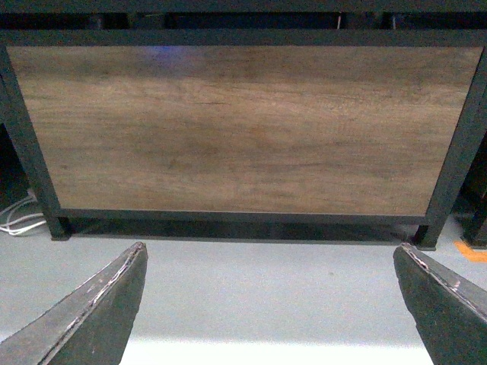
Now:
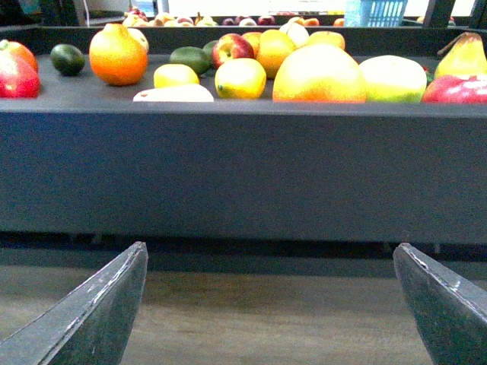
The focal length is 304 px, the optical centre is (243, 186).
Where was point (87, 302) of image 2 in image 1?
on the gripper
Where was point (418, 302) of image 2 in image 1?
on the gripper
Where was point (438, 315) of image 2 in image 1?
on the gripper
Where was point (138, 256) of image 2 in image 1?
on the gripper
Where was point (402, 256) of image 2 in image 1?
on the gripper
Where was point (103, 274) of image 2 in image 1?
on the gripper
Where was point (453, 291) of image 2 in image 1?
on the gripper
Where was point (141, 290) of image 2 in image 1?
on the gripper
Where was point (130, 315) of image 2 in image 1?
on the gripper
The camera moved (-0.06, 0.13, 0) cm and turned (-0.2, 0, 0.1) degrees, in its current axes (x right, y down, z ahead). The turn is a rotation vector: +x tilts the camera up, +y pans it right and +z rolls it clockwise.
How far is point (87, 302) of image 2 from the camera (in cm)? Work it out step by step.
Same point in image 1: it moves with the camera, so can't triangulate
Depth by eye ≈ 7.0 cm
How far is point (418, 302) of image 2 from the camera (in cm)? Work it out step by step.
Same point in image 1: it moves with the camera, so can't triangulate
Depth by eye ≈ 8.8 cm
